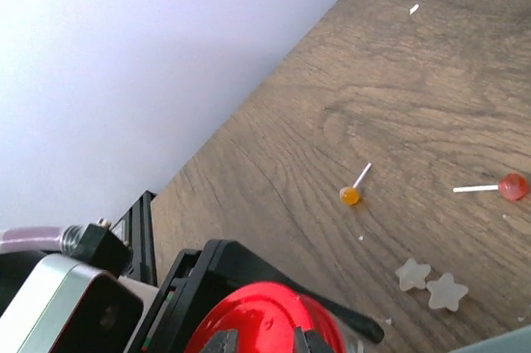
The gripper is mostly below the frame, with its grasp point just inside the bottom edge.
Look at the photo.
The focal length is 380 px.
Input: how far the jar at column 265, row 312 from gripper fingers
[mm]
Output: Measured at the fingertips, my distance to the jar at column 265, row 312 is 28 mm.
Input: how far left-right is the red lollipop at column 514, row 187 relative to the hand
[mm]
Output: The lateral move that lines the hand up with the red lollipop at column 514, row 187 is 137 mm to the right.
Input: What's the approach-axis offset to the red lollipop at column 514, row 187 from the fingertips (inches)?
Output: For the fingertips to be even with the red lollipop at column 514, row 187, the arm must advance 4.8 in.
